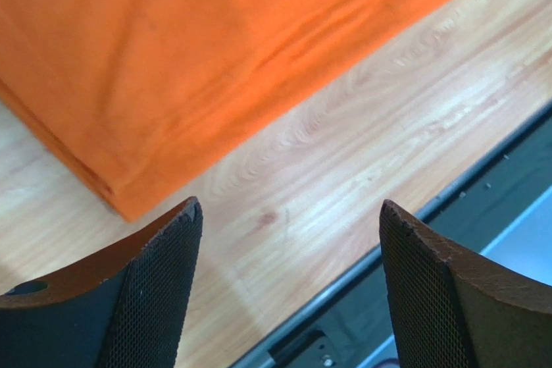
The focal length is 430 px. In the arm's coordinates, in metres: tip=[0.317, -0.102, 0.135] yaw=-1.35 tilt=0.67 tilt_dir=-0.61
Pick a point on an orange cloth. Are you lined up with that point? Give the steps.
Orange cloth: at (149, 26)
Going straight down, the gripper lands at: (183, 109)
Error right in the picture: about -0.014 m
Error up in the picture: about 0.046 m
Picture right, in the arm's axes = (cos(yaw), sin(yaw)) = (cos(-1.35), sin(-1.35)) = (0.219, -0.976)
Picture up, in the arm's axes = (-sin(yaw), cos(yaw)) = (0.976, 0.219)
Move = error right * picture right + error up * picture up = -0.014 * (0.219, -0.976) + 0.046 * (0.976, 0.219) = (0.042, 0.024) m
New position = tip + move = (0.317, -0.102) + (0.042, 0.024) = (0.359, -0.078) m
Length of the move = sqrt(0.042^2 + 0.024^2) = 0.048 m
Lined up (within 0.02 m)? 0.048 >= 0.02, so no
